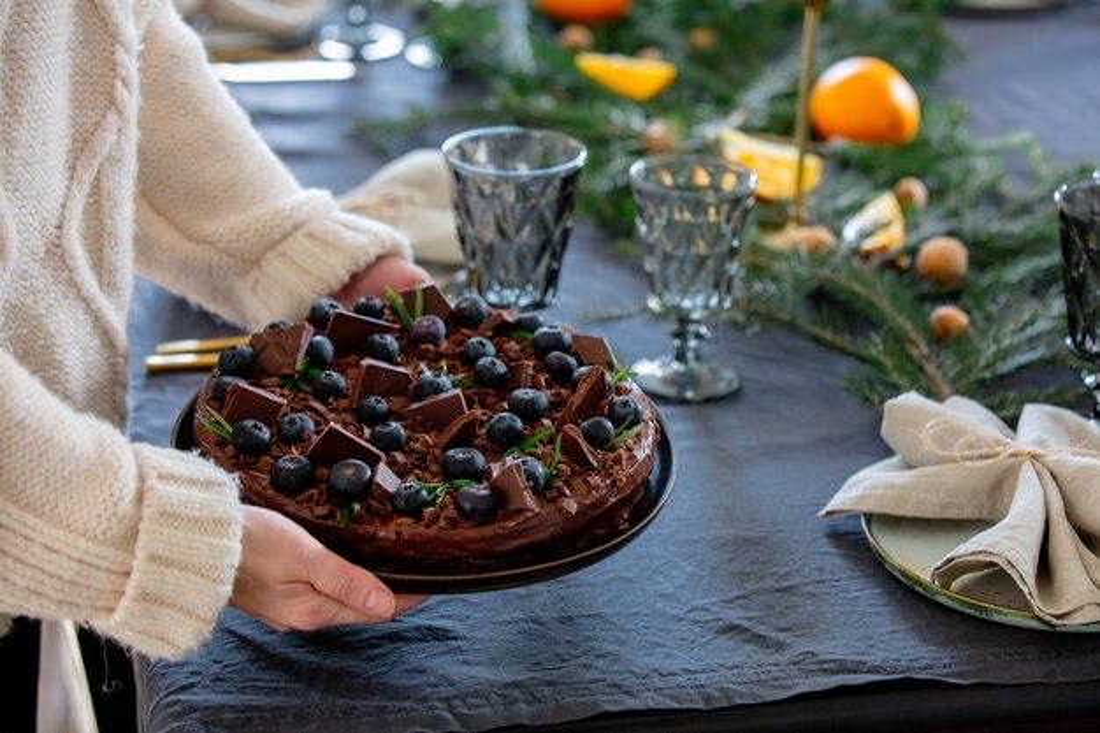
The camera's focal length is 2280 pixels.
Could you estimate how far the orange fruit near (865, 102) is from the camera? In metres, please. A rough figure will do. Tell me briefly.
I'd estimate 1.8m.
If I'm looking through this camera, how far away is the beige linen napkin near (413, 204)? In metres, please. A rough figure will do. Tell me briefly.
That's 1.6m.
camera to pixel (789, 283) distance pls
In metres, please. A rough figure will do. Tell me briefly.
1.5m.
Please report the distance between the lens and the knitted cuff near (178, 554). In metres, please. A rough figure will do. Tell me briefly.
Looks like 1.1m.
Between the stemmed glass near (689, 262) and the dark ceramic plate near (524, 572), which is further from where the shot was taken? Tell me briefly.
The stemmed glass lies farther out.
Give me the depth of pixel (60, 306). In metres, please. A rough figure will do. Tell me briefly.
Maybe 1.3m.
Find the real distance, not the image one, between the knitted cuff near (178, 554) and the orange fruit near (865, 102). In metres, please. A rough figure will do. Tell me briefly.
My estimate is 0.9m.
